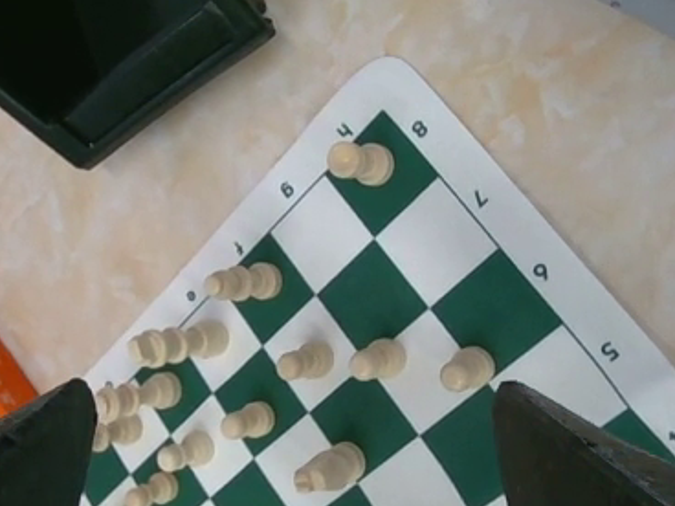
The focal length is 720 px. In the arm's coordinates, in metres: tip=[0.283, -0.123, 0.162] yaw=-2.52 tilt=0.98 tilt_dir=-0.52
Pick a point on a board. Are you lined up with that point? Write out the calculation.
Board: at (441, 261)
Spot straight below the gripper: (500, 347)
Offset right in the image ≈ -0.023 m
Offset up in the image ≈ 0.033 m
Image right, in the arm's axes = (cos(yaw), sin(yaw)) = (cos(-2.52), sin(-2.52)) = (-0.813, -0.582)
Image up, in the arm's axes = (-sin(yaw), cos(yaw)) = (0.582, -0.813)
Move = offset right × image right + offset up × image up = -0.023 × (-0.813, -0.582) + 0.033 × (0.582, -0.813) = (0.038, -0.013) m
New position = tip + move = (0.283, -0.123) + (0.038, -0.013) = (0.321, -0.136) m
Distance to move = √(0.038² + (-0.013)²) = 0.040 m
Lined up (within 0.02 m)? 0.040 ≥ 0.02, so no
